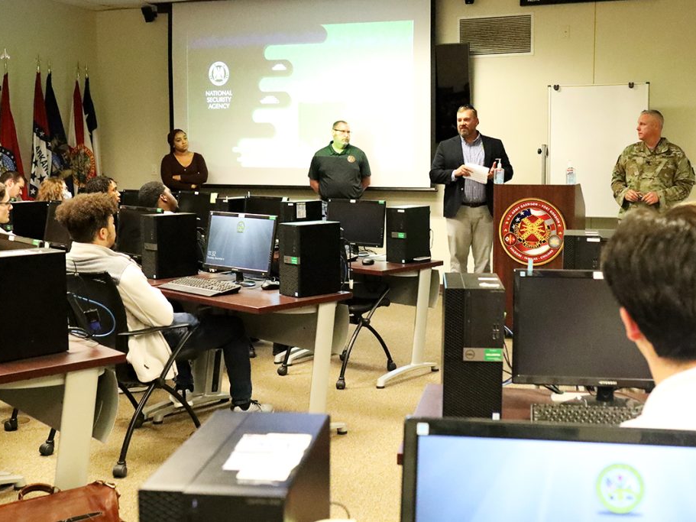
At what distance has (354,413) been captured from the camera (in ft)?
15.6

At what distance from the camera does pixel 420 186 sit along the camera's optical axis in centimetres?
837

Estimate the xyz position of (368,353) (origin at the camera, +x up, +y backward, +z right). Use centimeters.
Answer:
(-65, -613, 15)

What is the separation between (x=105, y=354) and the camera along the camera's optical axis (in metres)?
3.04

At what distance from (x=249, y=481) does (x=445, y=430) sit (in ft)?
0.85

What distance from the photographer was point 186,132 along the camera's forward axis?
942 centimetres

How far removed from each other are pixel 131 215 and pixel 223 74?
407 centimetres

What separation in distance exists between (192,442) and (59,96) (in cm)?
895

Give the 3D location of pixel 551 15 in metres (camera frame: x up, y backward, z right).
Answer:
(2.21, -7.82, 1.84)

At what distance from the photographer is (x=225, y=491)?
106cm

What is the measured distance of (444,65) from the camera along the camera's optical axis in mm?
8067

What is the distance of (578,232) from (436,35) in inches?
180

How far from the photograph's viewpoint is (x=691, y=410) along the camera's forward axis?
1274 millimetres

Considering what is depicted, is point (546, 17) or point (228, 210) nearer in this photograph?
point (228, 210)

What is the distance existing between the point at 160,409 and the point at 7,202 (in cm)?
182

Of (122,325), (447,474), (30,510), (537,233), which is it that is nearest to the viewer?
(447,474)

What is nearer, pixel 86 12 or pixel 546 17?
pixel 546 17

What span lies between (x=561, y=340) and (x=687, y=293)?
1.34m

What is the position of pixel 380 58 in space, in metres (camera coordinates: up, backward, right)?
(1.95, -8.38, 0.32)

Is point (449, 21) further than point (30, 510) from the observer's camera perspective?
Yes

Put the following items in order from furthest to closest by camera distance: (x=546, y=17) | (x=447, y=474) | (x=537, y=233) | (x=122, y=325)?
1. (x=546, y=17)
2. (x=537, y=233)
3. (x=122, y=325)
4. (x=447, y=474)

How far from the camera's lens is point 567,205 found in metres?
5.83

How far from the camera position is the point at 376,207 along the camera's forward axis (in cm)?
598
